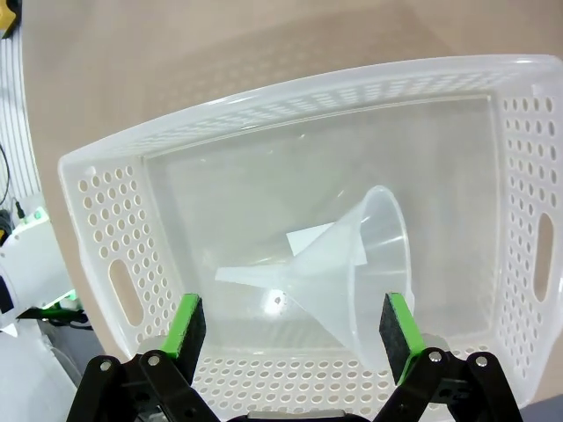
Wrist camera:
Prompt: how about the spot at (x=41, y=44), is it farther than 500 mm from the camera
True or false?
Response: false

Prompt: Taking depth into account, what's the distance between the spot at (x=182, y=59) and the spot at (x=74, y=167)? Answer in mm. Number only.
Response: 109

Prompt: Depth estimate for the spot at (x=60, y=22), please. Answer in mm. Number only.
Response: 219

Prompt: Which is closer to the camera if you compare the spot at (x=182, y=59) and the spot at (x=498, y=40)?
Response: spot at (x=498, y=40)

Prompt: What's the depth of the spot at (x=318, y=169) in this frame? Answer in mm. Number only.
Response: 208

Prompt: In the actual world, the spot at (x=344, y=161) is how far from the spot at (x=41, y=44)? Answer in mm. Number only.
Response: 333

Prompt: From the camera, how far is the spot at (x=74, y=167)? Answer in mm. Number only.
Response: 174

